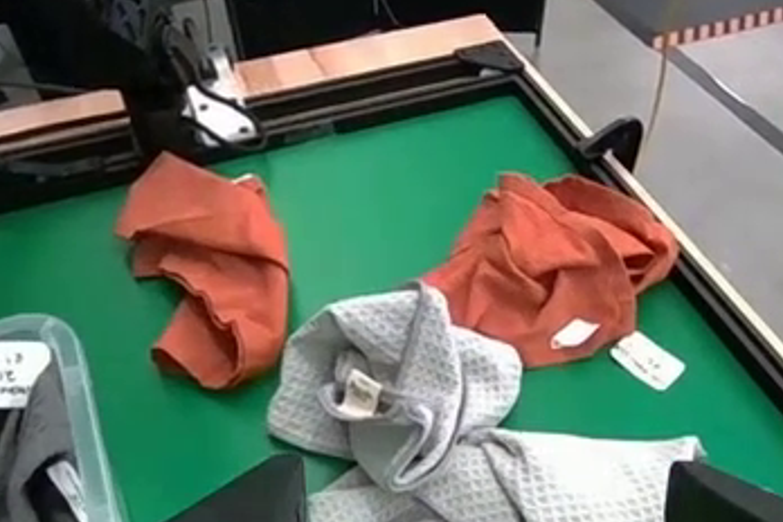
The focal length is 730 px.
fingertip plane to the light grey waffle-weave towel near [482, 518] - 29 cm
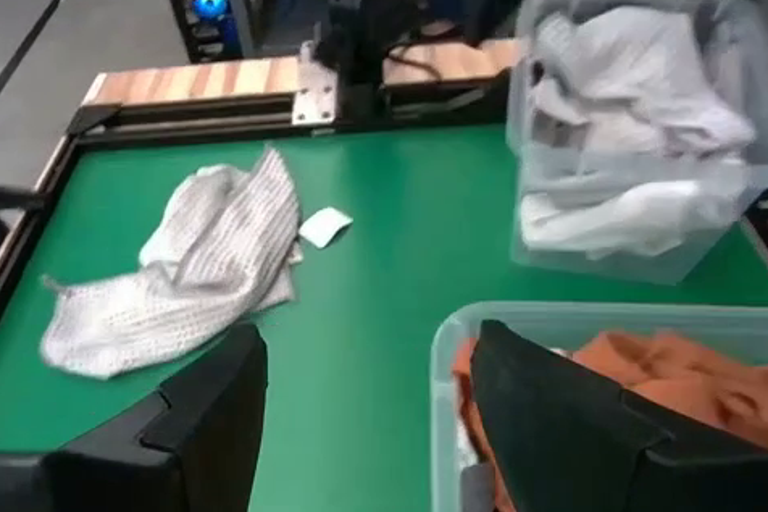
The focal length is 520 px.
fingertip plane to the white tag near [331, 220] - 43 cm
